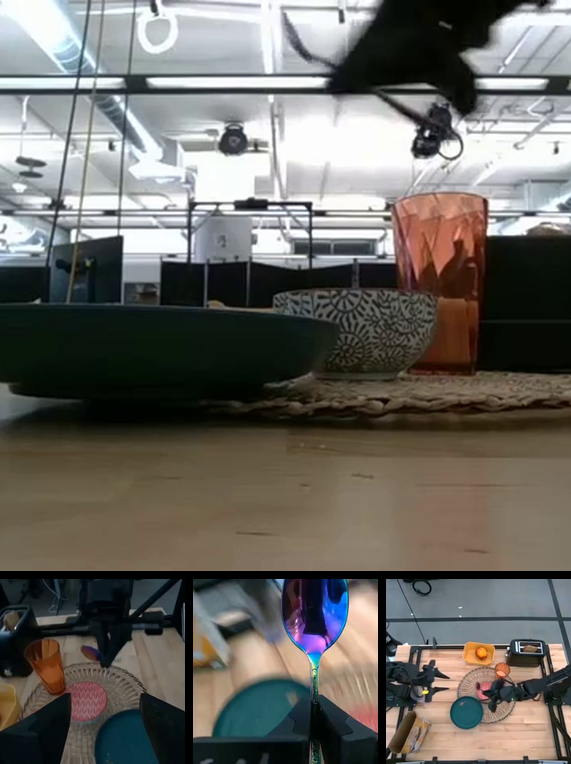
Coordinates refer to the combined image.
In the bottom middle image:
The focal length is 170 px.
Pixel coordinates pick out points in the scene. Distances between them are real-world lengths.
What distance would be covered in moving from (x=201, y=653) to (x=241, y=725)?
0.694 feet

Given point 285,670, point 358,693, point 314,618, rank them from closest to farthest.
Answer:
point 314,618 < point 358,693 < point 285,670

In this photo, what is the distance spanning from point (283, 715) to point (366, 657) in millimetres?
223

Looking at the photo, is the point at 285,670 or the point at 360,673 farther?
the point at 285,670

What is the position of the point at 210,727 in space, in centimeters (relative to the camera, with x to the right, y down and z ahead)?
(-15.3, 11.6, 35.1)

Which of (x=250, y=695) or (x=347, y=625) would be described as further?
(x=347, y=625)

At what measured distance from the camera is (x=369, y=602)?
48.1cm

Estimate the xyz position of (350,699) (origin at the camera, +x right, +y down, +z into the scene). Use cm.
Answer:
(12.2, 5.2, 30.4)

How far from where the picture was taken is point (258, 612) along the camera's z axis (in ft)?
1.394

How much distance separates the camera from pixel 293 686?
33.4 centimetres

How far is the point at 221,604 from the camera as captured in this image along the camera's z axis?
2.495 feet

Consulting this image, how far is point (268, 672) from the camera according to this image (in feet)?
1.336

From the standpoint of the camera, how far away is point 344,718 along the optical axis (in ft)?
0.228

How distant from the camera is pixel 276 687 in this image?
350 mm

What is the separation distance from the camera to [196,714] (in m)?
0.383

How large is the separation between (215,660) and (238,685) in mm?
91

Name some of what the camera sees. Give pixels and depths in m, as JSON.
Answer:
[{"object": "iridescent blue spoon", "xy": [315, 614], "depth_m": 0.098}]

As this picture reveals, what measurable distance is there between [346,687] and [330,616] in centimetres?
25.1
